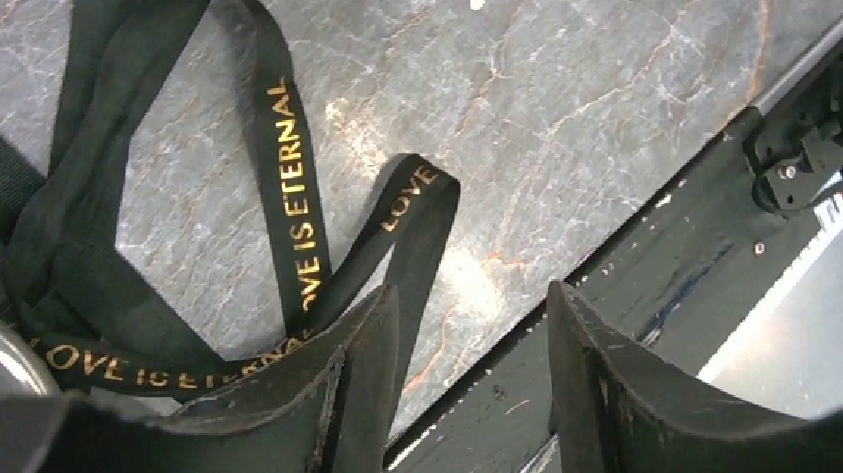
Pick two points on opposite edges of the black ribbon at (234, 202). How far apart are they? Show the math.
Real size ≈ 16.8 cm
Edge pixels: (52, 147), (438, 265)
Size in pixels = √((438 - 52)² + (265 - 147)²) = 404 px
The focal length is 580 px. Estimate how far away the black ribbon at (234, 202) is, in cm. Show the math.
Distance = focal length × real size / size in pixels = 580 × 16.8 / 404 = 24.1 cm
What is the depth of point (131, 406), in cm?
23.5
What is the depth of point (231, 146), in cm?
24.6
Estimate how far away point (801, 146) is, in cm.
38.2
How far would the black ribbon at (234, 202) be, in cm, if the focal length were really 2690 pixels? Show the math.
Distance = focal length × real size / size in pixels = 2690 × 16.8 / 404 = 111.9 cm
